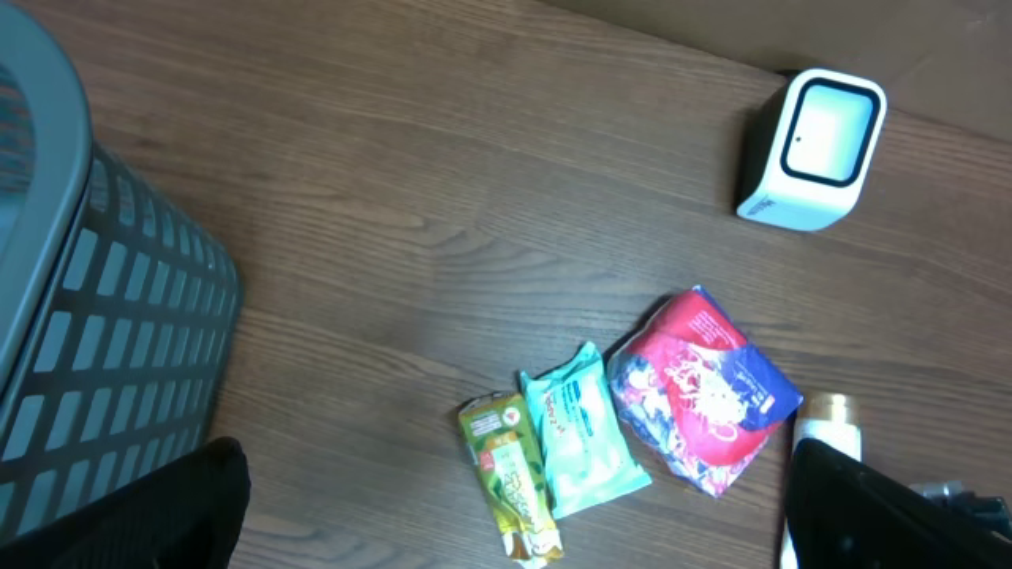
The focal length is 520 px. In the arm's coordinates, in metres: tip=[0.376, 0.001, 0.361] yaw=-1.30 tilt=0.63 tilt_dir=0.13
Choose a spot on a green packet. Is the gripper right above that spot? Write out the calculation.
Green packet: pixel (494, 416)
Spot straight below the gripper: (461, 394)
Error right in the image ≈ 0.026 m
Error up in the image ≈ -0.015 m
Image right, in the arm's axes = (cos(yaw), sin(yaw)) = (cos(-1.30), sin(-1.30)) = (0.267, -0.964)
Image up, in the arm's axes = (-sin(yaw), cos(yaw)) = (0.964, 0.267)
Move = error right × image right + error up × image up = 0.026 × (0.267, -0.964) + (-0.015) × (0.964, 0.267) = (-0.008, -0.029) m
Target = tip + move = (0.376, 0.001) + (-0.008, -0.029) = (0.368, -0.028) m
Length of the move = √((-0.008)² + (-0.029)²) = 0.030 m
Lined up (within 0.02 m)? 0.030 ≥ 0.02, so no
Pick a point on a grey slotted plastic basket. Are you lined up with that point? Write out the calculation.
Grey slotted plastic basket: pixel (120, 290)
Spot straight below the gripper: (461, 394)
Error right in the image ≈ -0.174 m
Error up in the image ≈ 0.057 m
Image right, in the arm's axes = (cos(yaw), sin(yaw)) = (cos(-1.30), sin(-1.30)) = (0.267, -0.964)
Image up, in the arm's axes = (-sin(yaw), cos(yaw)) = (0.964, 0.267)
Move = error right × image right + error up × image up = -0.174 × (0.267, -0.964) + 0.057 × (0.964, 0.267) = (0.008, 0.183) m
Target = tip + move = (0.376, 0.001) + (0.008, 0.183) = (0.384, 0.184) m
Length of the move = √(0.008² + 0.183²) = 0.183 m
Lined up (within 0.02 m)? 0.183 ≥ 0.02, so no
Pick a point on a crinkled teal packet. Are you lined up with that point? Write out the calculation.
Crinkled teal packet: pixel (595, 473)
Spot straight below the gripper: (461, 394)
Error right in the image ≈ 0.113 m
Error up in the image ≈ -0.064 m
Image right, in the arm's axes = (cos(yaw), sin(yaw)) = (cos(-1.30), sin(-1.30)) = (0.267, -0.964)
Image up, in the arm's axes = (-sin(yaw), cos(yaw)) = (0.964, 0.267)
Move = error right × image right + error up × image up = 0.113 × (0.267, -0.964) + (-0.064) × (0.964, 0.267) = (-0.032, -0.126) m
Target = tip + move = (0.376, 0.001) + (-0.032, -0.126) = (0.344, -0.125) m
Length of the move = √((-0.032)² + (-0.126)²) = 0.130 m
Lined up (within 0.02 m)? 0.130 ≥ 0.02, so no
